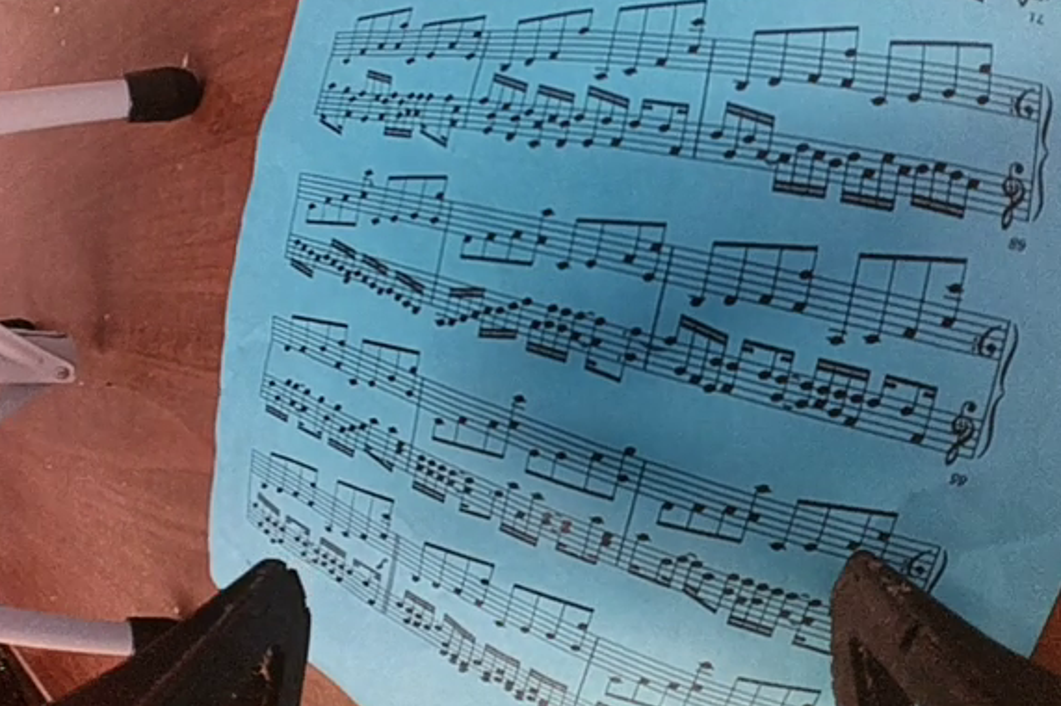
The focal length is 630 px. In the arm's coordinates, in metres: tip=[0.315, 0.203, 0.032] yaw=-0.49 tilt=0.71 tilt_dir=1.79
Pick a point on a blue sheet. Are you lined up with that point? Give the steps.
Blue sheet: at (690, 249)
Where the gripper would land if lowered vertically: (623, 561)
Offset right in the picture ≈ 0.014 m
Offset up in the picture ≈ 0.059 m
Picture right, in the arm's axes = (cos(yaw), sin(yaw)) = (cos(-0.49), sin(-0.49)) = (0.882, -0.471)
Picture up, in the arm's axes = (-sin(yaw), cos(yaw)) = (0.471, 0.882)
Move = offset right · picture right + offset up · picture up = 0.014 · (0.882, -0.471) + 0.059 · (0.471, 0.882) = (0.040, 0.045) m
Goal = tip + move = (0.315, 0.203) + (0.040, 0.045) = (0.355, 0.248) m
Length of the move = √(0.040² + 0.045²) = 0.060 m
Lined up (within 0.02 m)? 0.060 ≥ 0.02, so no
